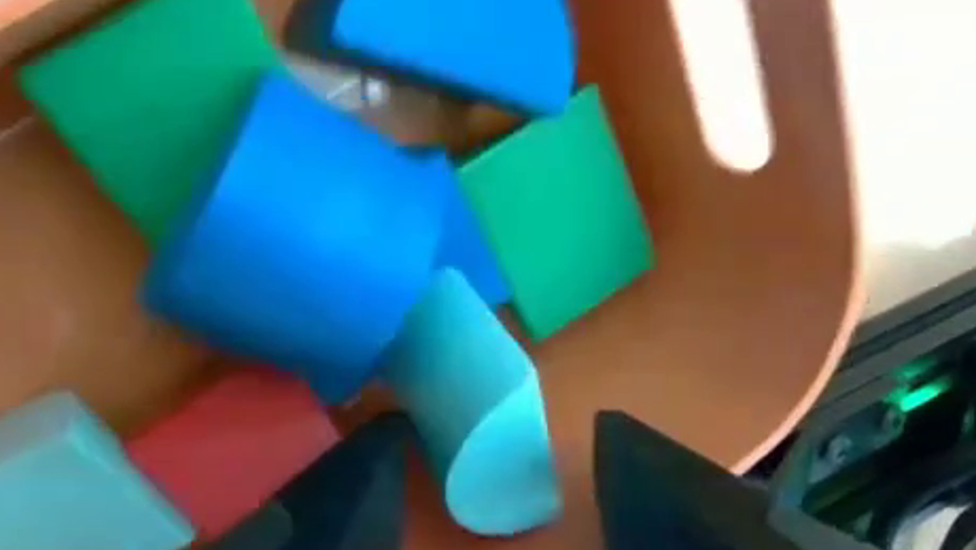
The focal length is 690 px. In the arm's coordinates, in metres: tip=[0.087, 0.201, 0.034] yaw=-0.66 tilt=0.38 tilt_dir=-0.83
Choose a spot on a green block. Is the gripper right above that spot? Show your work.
Green block: pixel (143, 88)
Where the gripper would land: (498, 432)
Gap right in the picture ~ -0.044 m
Gap up in the picture ~ 0.052 m
Picture right, in the arm's axes = (cos(yaw), sin(yaw)) = (cos(-0.66), sin(-0.66)) = (0.790, -0.613)
Picture up, in the arm's axes = (-sin(yaw), cos(yaw)) = (0.613, 0.790)
Move = gap right * picture right + gap up * picture up = -0.044 * (0.790, -0.613) + 0.052 * (0.613, 0.790) = (-0.003, 0.068) m
Goal = tip + move = (0.087, 0.201) + (-0.003, 0.068) = (0.084, 0.269) m
Distance to move = sqrt((-0.003)**2 + 0.068**2) = 0.068 m
Lined up (within 0.02 m)? 0.068 >= 0.02, so no
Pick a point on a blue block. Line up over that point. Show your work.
Blue block: pixel (459, 372)
Where the gripper would land: (498, 432)
Gap right in the picture ~ -0.008 m
Gap up in the picture ~ 0.014 m
Picture right, in the arm's axes = (cos(yaw), sin(yaw)) = (cos(-0.66), sin(-0.66)) = (0.790, -0.613)
Picture up, in the arm's axes = (-sin(yaw), cos(yaw)) = (0.613, 0.790)
Move = gap right * picture right + gap up * picture up = -0.008 * (0.790, -0.613) + 0.014 * (0.613, 0.790) = (0.002, 0.016) m
Goal = tip + move = (0.087, 0.201) + (0.002, 0.016) = (0.089, 0.217) m
Distance to move = sqrt(0.002**2 + 0.016**2) = 0.016 m
Lined up already (within 0.02 m)? 0.016 < 0.02, so yes
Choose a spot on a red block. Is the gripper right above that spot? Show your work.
Red block: pixel (223, 451)
Where the gripper would land: (498, 432)
Gap right in the picture ~ -0.041 m
Gap up in the picture ~ -0.005 m
Picture right, in the arm's axes = (cos(yaw), sin(yaw)) = (cos(-0.66), sin(-0.66)) = (0.790, -0.613)
Picture up, in the arm's axes = (-sin(yaw), cos(yaw)) = (0.613, 0.790)
Move = gap right * picture right + gap up * picture up = -0.041 * (0.790, -0.613) + (-0.005) * (0.613, 0.790) = (-0.035, 0.021) m
Goal = tip + move = (0.087, 0.201) + (-0.035, 0.021) = (0.052, 0.222) m
Distance to move = sqrt((-0.035)**2 + 0.021**2) = 0.041 m
Lined up (within 0.02 m)? 0.041 >= 0.02, so no
